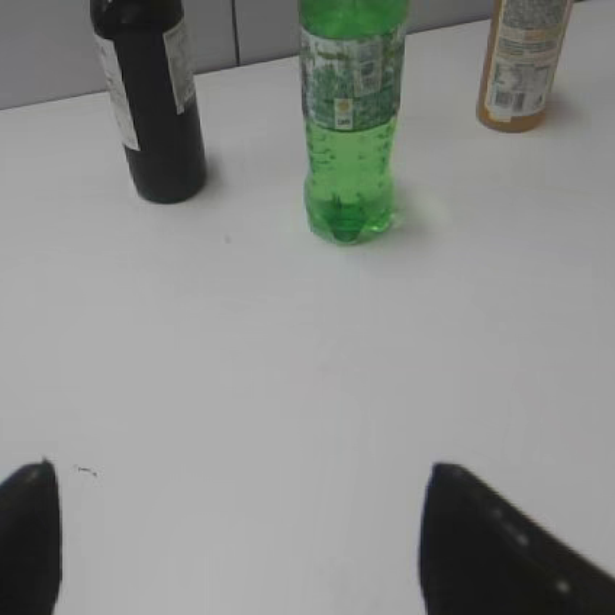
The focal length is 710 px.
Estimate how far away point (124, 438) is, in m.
0.407
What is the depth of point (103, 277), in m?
0.501
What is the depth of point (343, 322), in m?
0.449
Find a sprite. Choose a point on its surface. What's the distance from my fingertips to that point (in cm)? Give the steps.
Where the fingertips would meet: pixel (238, 519), depth ~ 12.0 cm
Sprite: pixel (348, 129), depth ~ 42.3 cm
Ahead = object depth - fingertip depth = 42.3 - 12.0 = 30.3 cm
Right of the fingertips ~ 7.1 cm
Down from the fingertips ~ -15.0 cm
Straight-line distance = sqrt(ahead**2 + right**2 + down**2) = sqrt(30.3**2 + 7.1**2 + (-15.0)**2) = 34.5 cm
